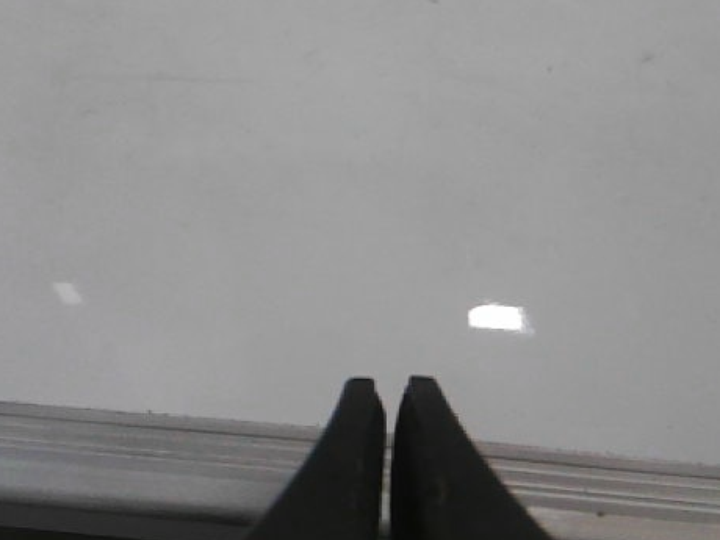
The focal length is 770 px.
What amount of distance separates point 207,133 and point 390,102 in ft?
0.138

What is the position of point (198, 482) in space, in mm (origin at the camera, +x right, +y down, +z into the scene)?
(-35, 46, 175)

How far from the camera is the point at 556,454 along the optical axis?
0.556ft

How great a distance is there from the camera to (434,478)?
0.086 m

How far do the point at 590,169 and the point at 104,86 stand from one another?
111mm

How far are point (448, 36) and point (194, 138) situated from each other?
0.062 metres

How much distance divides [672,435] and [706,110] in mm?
72

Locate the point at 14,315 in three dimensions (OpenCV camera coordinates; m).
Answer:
(-0.077, 0.010, 0.180)

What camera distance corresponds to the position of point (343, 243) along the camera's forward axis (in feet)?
0.565

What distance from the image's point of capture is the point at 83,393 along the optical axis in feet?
0.584

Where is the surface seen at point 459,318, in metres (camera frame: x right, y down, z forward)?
(0.022, 0.011, 0.170)

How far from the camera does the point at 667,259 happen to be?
168mm

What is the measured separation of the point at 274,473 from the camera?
17.4 centimetres

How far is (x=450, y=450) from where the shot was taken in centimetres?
9.2

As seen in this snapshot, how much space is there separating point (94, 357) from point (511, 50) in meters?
0.117

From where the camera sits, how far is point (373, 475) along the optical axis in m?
0.088

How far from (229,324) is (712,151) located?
0.115m

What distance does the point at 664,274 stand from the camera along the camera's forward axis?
16.6 cm
